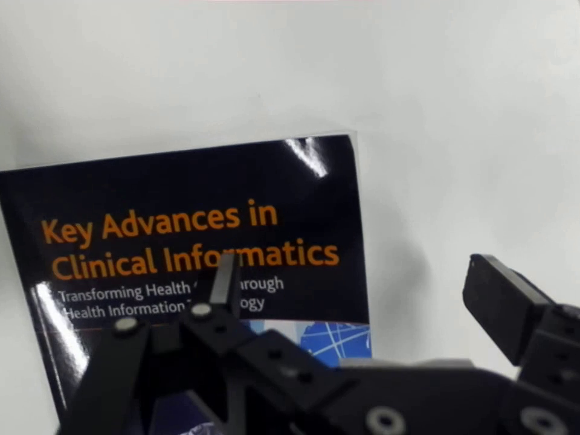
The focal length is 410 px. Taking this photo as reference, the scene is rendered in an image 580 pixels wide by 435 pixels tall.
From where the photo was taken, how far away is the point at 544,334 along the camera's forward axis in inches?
3.94

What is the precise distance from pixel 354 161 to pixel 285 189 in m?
0.031

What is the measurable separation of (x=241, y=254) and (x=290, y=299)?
30mm

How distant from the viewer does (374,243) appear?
0.181 m

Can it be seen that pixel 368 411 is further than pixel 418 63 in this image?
No

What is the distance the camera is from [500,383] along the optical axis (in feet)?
0.282

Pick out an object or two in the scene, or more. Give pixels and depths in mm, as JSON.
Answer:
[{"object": "white desk", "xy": [469, 151], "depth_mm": 170}, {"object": "dark book", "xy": [179, 238], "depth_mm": 181}]

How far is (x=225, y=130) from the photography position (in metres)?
0.172

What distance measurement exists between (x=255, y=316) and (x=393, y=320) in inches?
2.44

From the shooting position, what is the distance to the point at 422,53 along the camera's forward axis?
16.2 centimetres

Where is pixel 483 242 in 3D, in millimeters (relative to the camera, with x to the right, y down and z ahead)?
(81, 11, 178)

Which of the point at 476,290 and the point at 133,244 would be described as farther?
the point at 133,244

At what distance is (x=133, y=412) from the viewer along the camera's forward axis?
3.20 inches

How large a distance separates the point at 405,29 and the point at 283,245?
0.098 metres

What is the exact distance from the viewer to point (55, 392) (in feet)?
0.670

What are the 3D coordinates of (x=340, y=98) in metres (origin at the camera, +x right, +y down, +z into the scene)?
(0.020, -0.048, 0.167)

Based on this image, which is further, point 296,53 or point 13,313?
point 13,313

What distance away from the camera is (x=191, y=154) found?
0.173 meters
